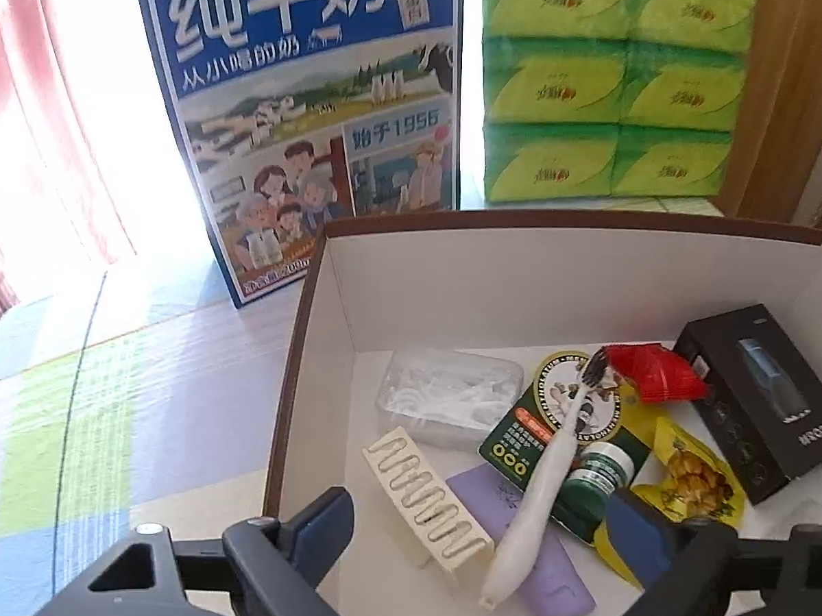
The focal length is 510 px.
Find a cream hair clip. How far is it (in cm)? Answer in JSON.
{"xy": [427, 508], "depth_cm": 25.0}
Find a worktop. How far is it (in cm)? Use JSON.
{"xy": [115, 401], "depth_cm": 33.0}
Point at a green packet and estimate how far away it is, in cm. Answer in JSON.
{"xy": [533, 429], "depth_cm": 30.2}
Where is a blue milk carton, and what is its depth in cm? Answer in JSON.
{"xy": [314, 114], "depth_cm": 31.5}
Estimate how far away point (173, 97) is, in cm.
24.3
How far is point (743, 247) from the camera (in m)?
0.30
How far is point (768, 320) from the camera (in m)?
0.34
